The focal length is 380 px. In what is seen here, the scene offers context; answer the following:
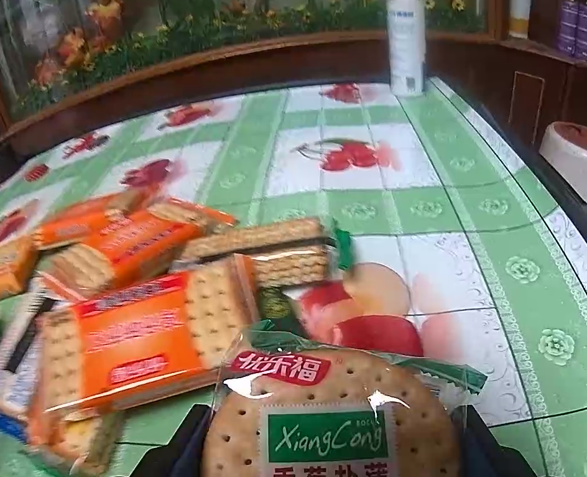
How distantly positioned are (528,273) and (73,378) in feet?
0.81

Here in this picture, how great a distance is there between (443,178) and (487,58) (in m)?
1.05

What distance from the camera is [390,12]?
0.40 m

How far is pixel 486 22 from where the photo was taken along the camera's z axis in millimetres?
1001

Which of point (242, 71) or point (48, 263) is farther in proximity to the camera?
point (242, 71)

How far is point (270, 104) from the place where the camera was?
1.586 feet

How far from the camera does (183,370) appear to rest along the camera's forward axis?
0.14m

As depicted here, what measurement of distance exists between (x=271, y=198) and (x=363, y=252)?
9.6cm

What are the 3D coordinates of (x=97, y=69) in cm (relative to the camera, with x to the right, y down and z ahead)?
(-68.0, -61.0, 111.5)

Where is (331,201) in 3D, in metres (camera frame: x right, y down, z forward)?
(0.028, -0.027, 0.280)

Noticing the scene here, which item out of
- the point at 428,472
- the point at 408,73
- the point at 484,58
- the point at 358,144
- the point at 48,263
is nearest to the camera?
the point at 428,472

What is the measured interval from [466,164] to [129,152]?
38.4 centimetres

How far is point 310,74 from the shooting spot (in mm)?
1136

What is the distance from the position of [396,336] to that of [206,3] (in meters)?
1.25

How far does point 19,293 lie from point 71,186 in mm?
189

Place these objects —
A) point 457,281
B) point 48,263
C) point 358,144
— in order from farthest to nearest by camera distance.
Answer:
point 358,144 → point 48,263 → point 457,281

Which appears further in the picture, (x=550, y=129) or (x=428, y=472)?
(x=550, y=129)

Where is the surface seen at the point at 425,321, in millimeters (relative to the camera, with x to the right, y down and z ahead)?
(67, 41, 184)

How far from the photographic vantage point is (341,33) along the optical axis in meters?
1.06

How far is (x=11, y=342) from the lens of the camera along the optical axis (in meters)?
0.19

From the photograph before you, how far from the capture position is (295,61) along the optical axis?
3.641ft

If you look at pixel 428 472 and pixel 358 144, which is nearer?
pixel 428 472

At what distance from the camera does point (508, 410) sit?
136 millimetres
